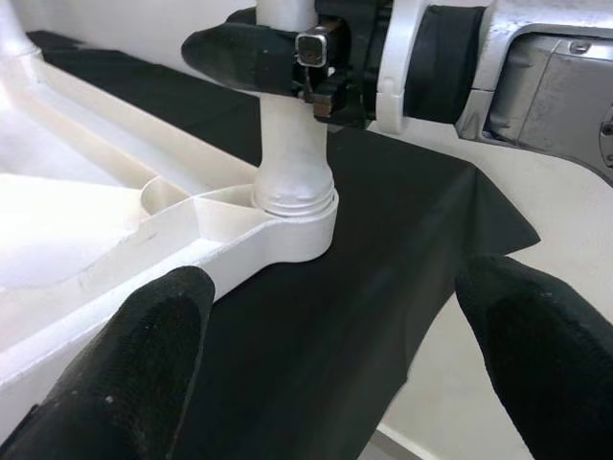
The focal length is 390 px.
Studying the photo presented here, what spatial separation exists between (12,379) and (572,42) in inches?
9.37

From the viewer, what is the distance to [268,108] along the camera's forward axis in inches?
8.63

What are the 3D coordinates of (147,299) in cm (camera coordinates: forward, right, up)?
(7.5, -3.1, -1.3)

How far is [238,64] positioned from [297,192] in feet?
0.31

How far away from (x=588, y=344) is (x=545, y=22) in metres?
0.12

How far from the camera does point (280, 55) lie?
16.8 cm

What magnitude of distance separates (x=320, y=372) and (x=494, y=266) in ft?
0.55

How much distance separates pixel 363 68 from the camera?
0.16m

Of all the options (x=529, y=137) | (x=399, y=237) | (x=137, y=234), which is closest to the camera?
(x=529, y=137)

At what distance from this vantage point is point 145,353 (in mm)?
65

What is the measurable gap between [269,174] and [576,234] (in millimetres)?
348

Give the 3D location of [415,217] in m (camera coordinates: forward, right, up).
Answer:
(0.355, 0.097, 0.012)

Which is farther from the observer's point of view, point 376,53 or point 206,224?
point 206,224

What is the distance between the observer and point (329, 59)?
0.530ft

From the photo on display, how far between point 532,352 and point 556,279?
0.060 ft

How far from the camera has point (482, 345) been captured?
0.290ft

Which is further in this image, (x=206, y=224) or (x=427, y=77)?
(x=206, y=224)

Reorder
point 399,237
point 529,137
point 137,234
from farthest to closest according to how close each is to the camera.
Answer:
1. point 399,237
2. point 137,234
3. point 529,137

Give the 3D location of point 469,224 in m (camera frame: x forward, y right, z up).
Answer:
(0.419, 0.174, 0.006)

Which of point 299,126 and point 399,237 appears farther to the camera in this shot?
point 399,237

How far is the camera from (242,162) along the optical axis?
12.21 inches

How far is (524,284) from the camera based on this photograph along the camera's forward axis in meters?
0.08

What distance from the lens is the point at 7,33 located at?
40.6 cm
